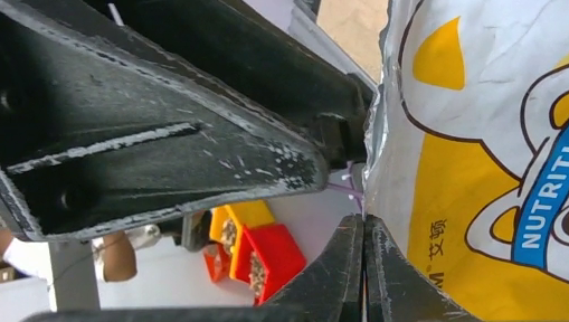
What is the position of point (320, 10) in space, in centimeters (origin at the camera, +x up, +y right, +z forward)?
(22.6, 5.6, 73.4)

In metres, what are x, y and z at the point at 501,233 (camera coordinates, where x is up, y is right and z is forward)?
(-0.029, 0.085, 0.180)

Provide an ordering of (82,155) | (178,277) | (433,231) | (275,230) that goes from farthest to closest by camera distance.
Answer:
(178,277) → (275,230) → (433,231) → (82,155)

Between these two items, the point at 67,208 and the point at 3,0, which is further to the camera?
the point at 67,208

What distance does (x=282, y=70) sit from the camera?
0.532ft

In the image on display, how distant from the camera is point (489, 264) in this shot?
189mm

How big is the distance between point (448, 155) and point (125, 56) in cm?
10.0

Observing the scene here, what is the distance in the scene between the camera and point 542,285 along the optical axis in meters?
0.192

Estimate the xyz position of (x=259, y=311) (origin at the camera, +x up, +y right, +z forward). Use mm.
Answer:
(-11, -2, 35)

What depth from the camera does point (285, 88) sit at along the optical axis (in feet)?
0.541

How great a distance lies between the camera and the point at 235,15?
15.8cm

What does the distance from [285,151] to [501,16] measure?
2.85 inches

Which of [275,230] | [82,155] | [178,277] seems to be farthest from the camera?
[178,277]

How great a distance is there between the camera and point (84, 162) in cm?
14.7

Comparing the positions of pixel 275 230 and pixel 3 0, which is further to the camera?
pixel 275 230

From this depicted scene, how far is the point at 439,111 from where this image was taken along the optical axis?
0.476 ft

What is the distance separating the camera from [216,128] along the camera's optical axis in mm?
128

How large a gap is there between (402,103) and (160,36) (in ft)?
0.277

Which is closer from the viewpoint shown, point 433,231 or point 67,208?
point 67,208

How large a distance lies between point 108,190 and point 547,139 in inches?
5.49

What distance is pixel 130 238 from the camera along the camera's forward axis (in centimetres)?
174.7

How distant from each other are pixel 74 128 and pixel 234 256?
82.9cm

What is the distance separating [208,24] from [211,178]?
0.180ft
